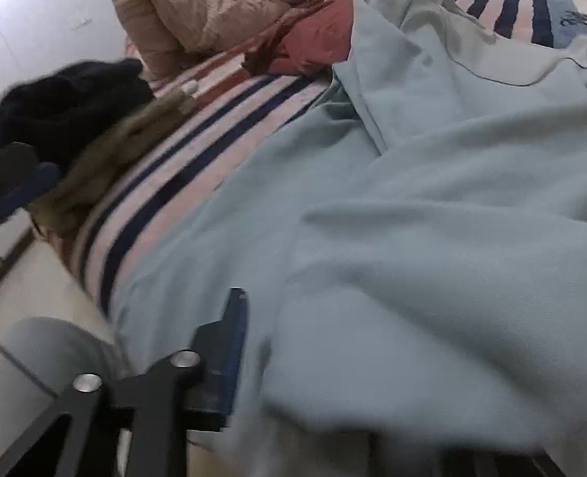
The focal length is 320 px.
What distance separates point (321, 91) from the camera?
0.307 meters

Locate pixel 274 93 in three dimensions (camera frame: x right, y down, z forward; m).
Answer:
(-0.021, -0.170, 0.351)

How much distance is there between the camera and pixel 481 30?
0.266 meters

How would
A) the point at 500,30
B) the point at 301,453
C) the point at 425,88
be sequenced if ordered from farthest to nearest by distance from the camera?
the point at 500,30 > the point at 425,88 > the point at 301,453

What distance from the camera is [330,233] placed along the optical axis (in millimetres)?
138

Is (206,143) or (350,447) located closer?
(350,447)

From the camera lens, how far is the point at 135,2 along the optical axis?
19.43 inches

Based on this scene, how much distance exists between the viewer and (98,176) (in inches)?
12.47

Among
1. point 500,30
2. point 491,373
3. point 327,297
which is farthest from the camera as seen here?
point 500,30

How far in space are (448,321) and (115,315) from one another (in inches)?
8.19

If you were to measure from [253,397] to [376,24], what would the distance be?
250 millimetres

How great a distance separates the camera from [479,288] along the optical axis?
9.3 cm

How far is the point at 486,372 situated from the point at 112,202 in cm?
34.6

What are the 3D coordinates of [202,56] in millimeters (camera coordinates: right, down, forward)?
(-215, -435, 664)

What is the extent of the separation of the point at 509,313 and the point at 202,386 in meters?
0.092

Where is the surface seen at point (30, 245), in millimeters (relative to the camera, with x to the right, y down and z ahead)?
(-1834, 81, 1709)

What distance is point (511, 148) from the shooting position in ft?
0.378

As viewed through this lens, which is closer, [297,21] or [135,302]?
[135,302]

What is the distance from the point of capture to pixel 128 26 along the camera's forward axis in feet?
1.784

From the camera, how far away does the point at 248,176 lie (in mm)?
214

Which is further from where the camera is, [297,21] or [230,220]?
[297,21]

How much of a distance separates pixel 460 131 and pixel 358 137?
0.094m

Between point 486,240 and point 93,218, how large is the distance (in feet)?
1.155
